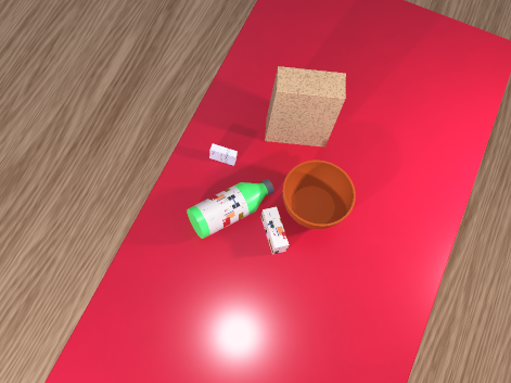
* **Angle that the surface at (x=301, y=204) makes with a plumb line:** 90 degrees
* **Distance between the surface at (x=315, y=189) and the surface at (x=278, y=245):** 160 millimeters
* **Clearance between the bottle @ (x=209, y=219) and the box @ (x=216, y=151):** 58 millimeters
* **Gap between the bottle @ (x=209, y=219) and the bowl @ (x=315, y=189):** 19 millimeters
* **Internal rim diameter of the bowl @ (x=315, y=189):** 131 millimeters
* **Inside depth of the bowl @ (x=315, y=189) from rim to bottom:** 60 millimeters
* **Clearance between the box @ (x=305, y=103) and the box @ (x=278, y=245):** 164 millimeters
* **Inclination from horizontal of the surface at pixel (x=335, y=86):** 0 degrees
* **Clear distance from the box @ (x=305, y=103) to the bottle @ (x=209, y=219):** 107 millimeters
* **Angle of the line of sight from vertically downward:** 27 degrees
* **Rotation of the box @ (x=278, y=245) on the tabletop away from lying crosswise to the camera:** 74 degrees
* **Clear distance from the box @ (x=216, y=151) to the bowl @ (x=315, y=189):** 114 millimeters
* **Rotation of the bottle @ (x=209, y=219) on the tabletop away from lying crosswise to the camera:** 32 degrees
